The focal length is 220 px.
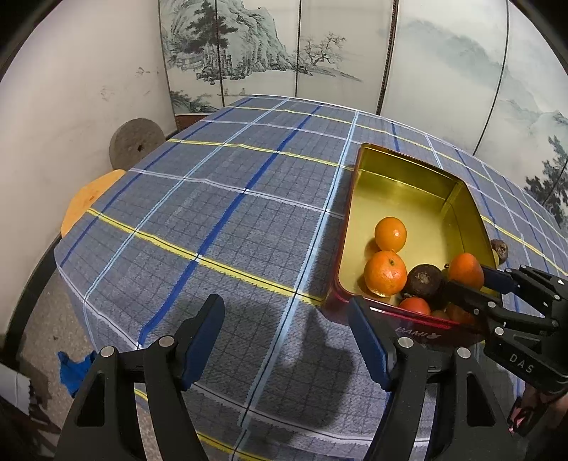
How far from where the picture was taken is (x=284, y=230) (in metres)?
0.23

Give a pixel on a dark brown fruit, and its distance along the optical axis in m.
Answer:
[425,282], 0.163 m

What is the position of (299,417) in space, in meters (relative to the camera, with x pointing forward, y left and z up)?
(0.117, -0.011, -0.127)

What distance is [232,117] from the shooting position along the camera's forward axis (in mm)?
441

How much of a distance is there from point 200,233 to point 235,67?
126.0 centimetres

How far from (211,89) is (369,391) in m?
1.57

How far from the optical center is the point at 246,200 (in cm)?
25.8

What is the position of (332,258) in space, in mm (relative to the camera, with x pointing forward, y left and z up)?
(209, -47, -18)

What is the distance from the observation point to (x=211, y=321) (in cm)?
9.0

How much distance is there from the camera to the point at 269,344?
157 millimetres

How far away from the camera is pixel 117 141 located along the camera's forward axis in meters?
0.99

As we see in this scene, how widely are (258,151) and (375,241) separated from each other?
234 millimetres

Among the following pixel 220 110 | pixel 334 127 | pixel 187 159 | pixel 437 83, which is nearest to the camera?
pixel 187 159

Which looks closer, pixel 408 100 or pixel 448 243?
pixel 448 243

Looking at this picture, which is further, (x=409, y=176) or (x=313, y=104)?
(x=313, y=104)

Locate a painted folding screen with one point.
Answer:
(284,49)

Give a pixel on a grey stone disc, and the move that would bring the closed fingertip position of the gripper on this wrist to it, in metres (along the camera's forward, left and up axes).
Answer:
[137,144], offset (0.997, 0.999, 0.685)

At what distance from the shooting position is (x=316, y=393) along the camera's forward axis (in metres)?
0.13

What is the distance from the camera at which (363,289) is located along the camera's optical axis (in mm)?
187

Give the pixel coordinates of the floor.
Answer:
(45, 320)

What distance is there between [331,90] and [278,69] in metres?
0.34

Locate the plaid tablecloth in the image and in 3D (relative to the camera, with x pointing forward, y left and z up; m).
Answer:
[213, 219], at (0.238, 0.080, 0.024)
